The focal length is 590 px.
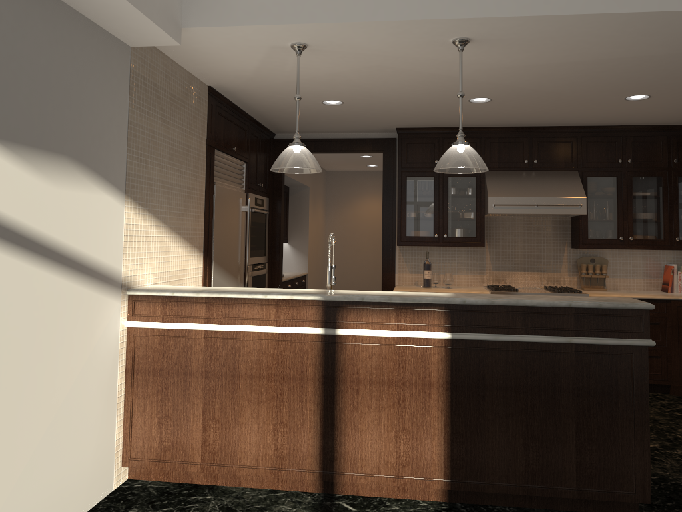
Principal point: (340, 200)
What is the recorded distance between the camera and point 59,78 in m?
2.73

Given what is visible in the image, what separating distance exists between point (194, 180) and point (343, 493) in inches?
93.4

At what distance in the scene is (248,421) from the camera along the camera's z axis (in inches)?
128

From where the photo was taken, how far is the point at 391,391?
3.16m

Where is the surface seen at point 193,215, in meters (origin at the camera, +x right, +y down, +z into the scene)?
(-1.09, 0.11, 4.36)

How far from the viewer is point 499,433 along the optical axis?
10.1 feet

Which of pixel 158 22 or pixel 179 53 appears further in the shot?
pixel 179 53

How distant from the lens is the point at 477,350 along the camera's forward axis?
3.12m

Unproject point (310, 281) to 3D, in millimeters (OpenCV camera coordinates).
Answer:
(-455, 1208, 8820)

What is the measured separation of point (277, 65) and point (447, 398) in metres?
2.42

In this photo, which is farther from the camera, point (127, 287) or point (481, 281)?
point (481, 281)

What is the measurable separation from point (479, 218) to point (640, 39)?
290 cm

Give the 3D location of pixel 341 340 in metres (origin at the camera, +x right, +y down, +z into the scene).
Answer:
(0.00, 0.76, 3.21)

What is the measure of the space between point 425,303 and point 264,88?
237 centimetres

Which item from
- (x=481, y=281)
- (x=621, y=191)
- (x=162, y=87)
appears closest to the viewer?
(x=162, y=87)

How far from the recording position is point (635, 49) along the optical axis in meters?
3.62

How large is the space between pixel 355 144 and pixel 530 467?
4184mm

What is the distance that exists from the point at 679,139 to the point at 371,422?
4596mm

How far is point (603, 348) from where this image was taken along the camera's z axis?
9.93 ft

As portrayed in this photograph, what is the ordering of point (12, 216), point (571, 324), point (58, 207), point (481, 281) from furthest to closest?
point (481, 281)
point (571, 324)
point (58, 207)
point (12, 216)

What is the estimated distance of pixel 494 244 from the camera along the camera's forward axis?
6.35 m

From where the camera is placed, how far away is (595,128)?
6005mm

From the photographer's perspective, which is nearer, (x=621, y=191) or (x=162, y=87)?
(x=162, y=87)
